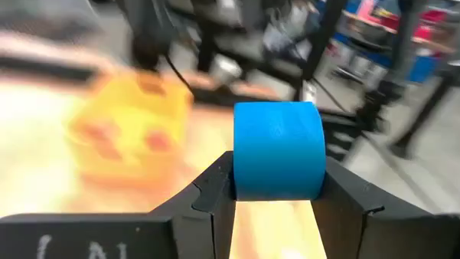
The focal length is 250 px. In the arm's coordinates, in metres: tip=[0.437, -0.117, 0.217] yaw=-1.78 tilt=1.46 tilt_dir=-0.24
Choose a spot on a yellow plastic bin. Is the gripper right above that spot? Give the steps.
Yellow plastic bin: pixel (126, 129)
Spot straight below the gripper: (269, 166)
Gap right in the image ≈ -0.178 m
Gap up in the image ≈ 0.287 m
Image right, in the arm's axes = (cos(yaw), sin(yaw)) = (cos(-1.78), sin(-1.78)) = (-0.208, -0.978)
Image up, in the arm's axes = (-sin(yaw), cos(yaw)) = (0.978, -0.208)
Move = gap right × image right + gap up × image up = -0.178 × (-0.208, -0.978) + 0.287 × (0.978, -0.208) = (0.318, 0.114) m
New position = tip + move = (0.437, -0.117) + (0.318, 0.114) = (0.755, -0.003) m
Distance to move = √(0.318² + 0.114²) = 0.338 m
Lined up (within 0.02 m)? 0.338 ≥ 0.02, so no
